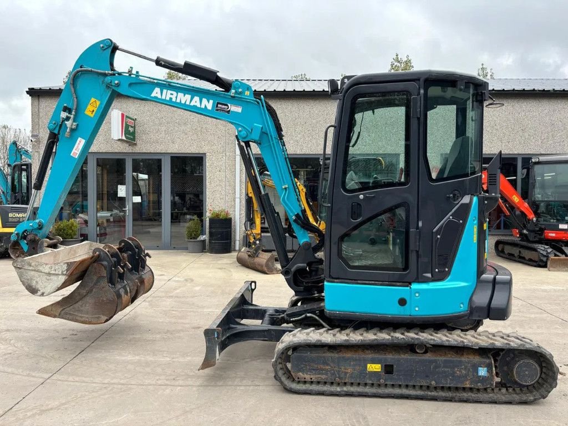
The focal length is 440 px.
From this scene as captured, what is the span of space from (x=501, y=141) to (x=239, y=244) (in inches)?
319

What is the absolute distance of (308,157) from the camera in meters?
12.8

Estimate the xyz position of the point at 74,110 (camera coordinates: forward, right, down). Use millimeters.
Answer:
(4773, -2285, -1120)

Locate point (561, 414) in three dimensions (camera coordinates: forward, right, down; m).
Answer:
(3.46, 2.19, 1.59)

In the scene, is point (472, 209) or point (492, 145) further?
point (492, 145)

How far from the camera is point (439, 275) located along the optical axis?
3.58m

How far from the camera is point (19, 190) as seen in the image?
15016 millimetres

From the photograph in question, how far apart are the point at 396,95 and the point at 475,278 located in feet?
5.44

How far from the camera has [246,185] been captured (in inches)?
490

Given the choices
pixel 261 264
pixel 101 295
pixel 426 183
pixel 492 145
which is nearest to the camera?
pixel 426 183

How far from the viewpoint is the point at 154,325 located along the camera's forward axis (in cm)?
568

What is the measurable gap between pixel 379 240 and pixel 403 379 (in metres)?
1.16

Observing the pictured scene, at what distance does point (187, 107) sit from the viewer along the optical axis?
4.48m

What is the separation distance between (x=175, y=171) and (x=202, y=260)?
331 centimetres

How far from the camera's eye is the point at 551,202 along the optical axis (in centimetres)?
1075

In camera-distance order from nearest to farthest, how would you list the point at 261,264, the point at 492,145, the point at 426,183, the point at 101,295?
the point at 426,183 → the point at 101,295 → the point at 261,264 → the point at 492,145

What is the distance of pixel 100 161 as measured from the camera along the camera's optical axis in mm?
12867

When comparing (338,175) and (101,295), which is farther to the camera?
(101,295)

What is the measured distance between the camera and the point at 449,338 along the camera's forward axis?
3539 millimetres

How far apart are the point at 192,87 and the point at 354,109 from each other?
1786mm

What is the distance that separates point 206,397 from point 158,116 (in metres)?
10.4

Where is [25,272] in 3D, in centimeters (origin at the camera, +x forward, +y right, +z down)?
(436, -256, 59)

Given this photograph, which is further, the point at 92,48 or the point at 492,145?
the point at 492,145
